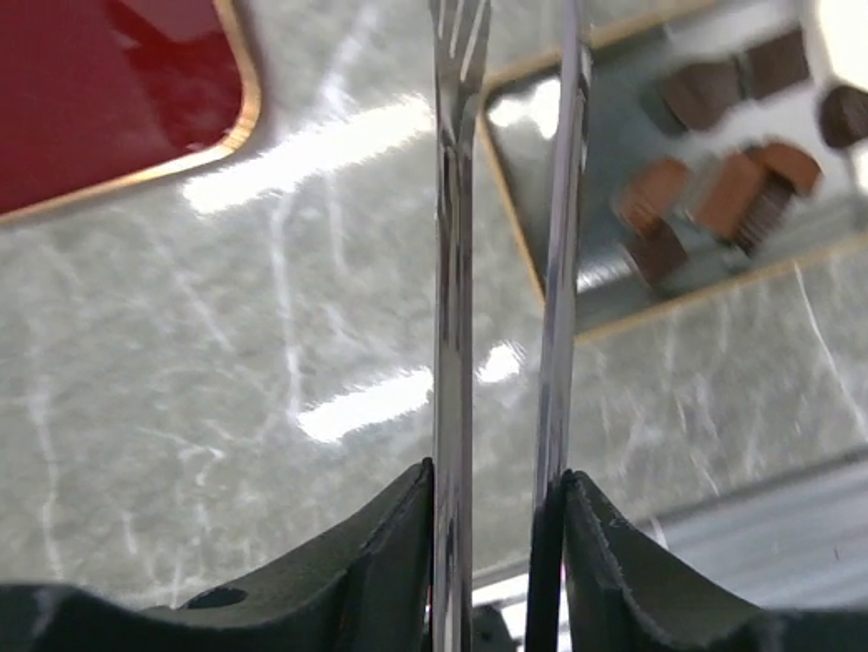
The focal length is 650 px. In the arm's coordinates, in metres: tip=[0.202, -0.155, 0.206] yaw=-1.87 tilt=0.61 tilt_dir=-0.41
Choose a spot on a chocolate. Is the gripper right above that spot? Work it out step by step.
Chocolate: pixel (852, 115)
Spot straight below the gripper: (491, 335)
Error right in the picture: about 0.168 m
Error up in the picture: about 0.106 m
Picture right, in the arm's axes = (cos(yaw), sin(yaw)) = (cos(-1.87), sin(-1.87)) = (-0.295, -0.956)
Picture up, in the arm's axes = (-sin(yaw), cos(yaw)) = (0.956, -0.295)
Move = error right * picture right + error up * picture up = 0.168 * (-0.295, -0.956) + 0.106 * (0.956, -0.295) = (0.052, -0.192) m
Goal = tip + move = (0.202, -0.155) + (0.052, -0.192) = (0.254, -0.347) m
Length of the move = sqrt(0.052^2 + (-0.192)^2) = 0.199 m
Lined up (within 0.02 m)? 0.199 >= 0.02, so no
